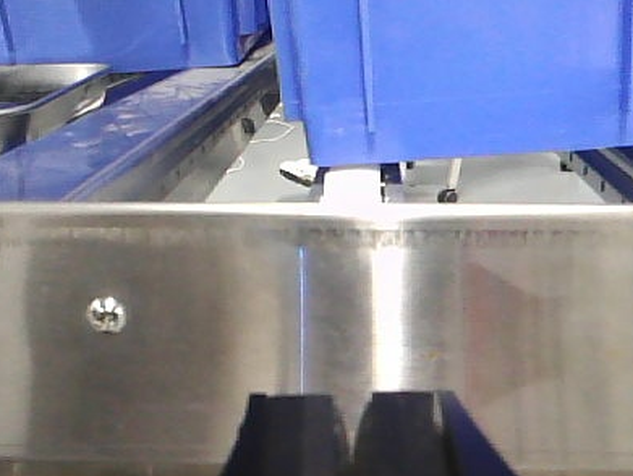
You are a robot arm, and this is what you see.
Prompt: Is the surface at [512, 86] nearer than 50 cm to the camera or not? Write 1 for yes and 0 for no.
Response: 1

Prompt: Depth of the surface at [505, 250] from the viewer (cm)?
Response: about 19.7 cm

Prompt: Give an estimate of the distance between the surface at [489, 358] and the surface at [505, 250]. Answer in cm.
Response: about 2.8 cm

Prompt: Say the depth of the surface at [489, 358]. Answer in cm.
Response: about 20.2 cm

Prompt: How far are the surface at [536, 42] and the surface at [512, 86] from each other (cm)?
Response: about 1.9 cm

